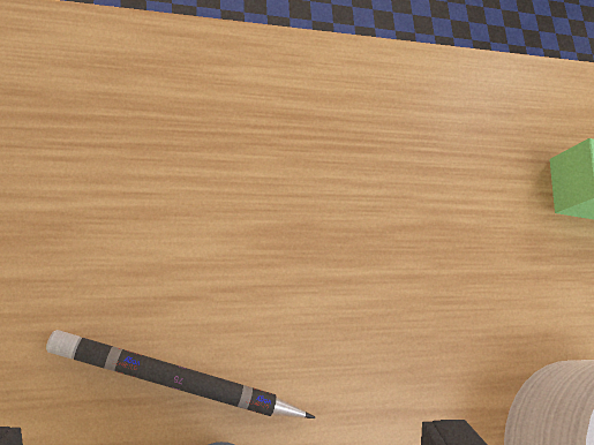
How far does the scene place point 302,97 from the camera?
0.27m

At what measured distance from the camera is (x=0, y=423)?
0.597 feet

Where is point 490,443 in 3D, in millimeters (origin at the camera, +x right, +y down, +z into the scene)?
(96, 110, 237)

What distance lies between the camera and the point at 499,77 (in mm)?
310

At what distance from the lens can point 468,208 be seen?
275 millimetres

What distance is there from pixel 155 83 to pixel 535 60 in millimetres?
244

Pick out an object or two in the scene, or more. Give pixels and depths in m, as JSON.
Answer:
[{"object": "pen", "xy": [170, 375], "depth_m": 0.196}]

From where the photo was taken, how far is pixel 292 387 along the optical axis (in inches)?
8.59

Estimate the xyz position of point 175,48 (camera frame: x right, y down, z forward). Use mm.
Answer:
(-65, -92, 253)

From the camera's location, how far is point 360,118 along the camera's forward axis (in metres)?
0.27

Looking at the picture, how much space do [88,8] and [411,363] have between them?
24.6 cm

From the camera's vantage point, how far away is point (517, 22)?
1.45 metres

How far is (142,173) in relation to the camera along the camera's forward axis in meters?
0.23

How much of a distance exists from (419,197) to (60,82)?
0.20 meters

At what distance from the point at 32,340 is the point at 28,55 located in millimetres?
138

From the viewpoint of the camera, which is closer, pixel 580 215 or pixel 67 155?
pixel 67 155

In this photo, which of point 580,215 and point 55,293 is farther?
point 580,215
